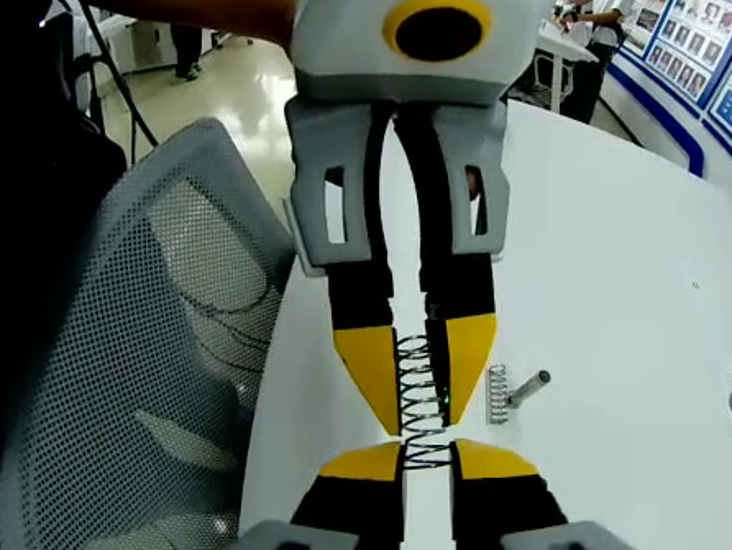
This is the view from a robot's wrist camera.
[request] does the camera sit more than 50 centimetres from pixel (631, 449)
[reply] no
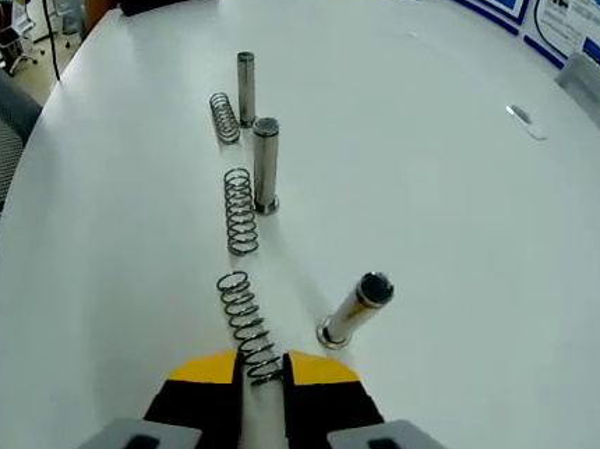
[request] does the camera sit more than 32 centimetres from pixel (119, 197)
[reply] no
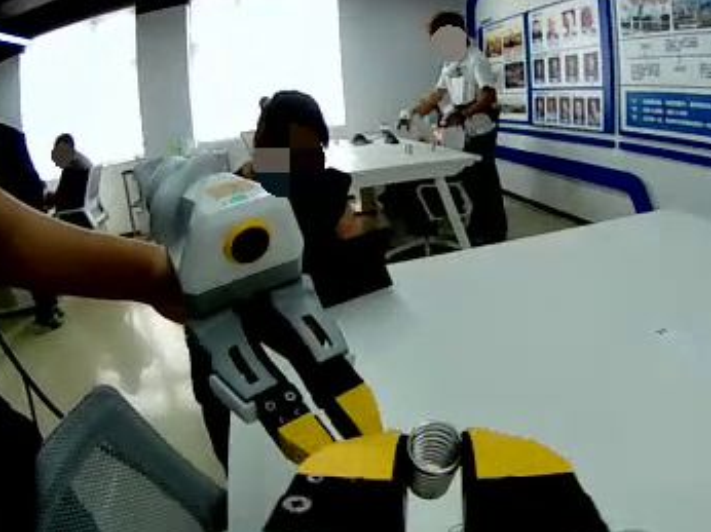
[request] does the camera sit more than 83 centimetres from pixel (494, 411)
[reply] no
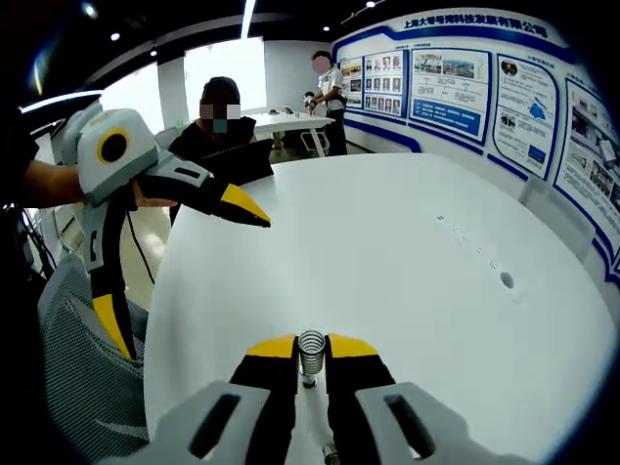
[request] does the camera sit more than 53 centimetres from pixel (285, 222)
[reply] no
